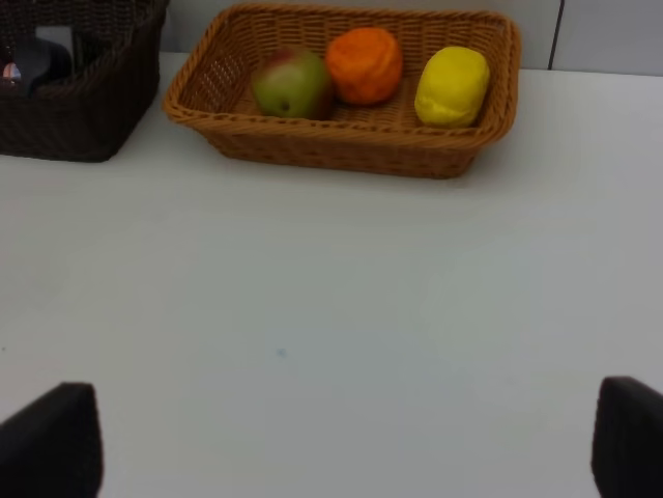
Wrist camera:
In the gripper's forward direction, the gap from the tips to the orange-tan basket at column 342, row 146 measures 42 cm.
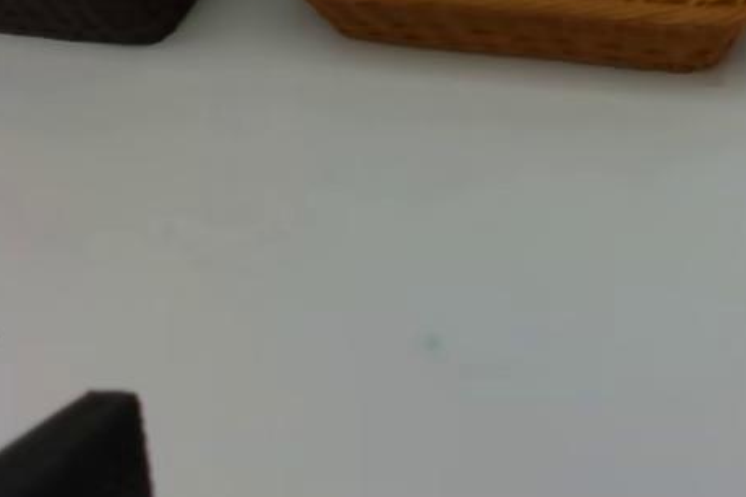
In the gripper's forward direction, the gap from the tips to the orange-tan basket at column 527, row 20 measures 42 cm.
